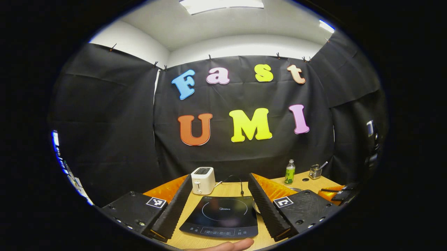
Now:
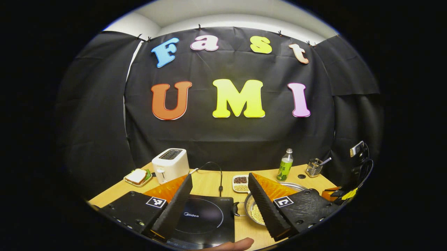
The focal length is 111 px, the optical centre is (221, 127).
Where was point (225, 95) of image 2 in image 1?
[240, 124]
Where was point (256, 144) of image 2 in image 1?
[267, 159]
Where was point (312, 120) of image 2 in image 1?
[312, 133]
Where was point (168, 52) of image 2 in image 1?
[187, 85]
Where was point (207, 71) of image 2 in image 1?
[223, 103]
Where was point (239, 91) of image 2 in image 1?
[250, 119]
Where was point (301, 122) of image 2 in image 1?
[303, 137]
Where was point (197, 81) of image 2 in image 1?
[216, 112]
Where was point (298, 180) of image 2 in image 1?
[302, 183]
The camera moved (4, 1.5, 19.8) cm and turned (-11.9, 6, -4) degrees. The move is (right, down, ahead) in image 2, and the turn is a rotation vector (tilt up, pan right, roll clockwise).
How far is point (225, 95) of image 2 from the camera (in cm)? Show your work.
Same point in image 1: (240, 124)
Lens distortion: too large to triangulate
Depth by eye ≈ 69.0 cm
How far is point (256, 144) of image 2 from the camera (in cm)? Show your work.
Same point in image 1: (267, 159)
Lens distortion: too large to triangulate
Depth by eye ≈ 69.1 cm
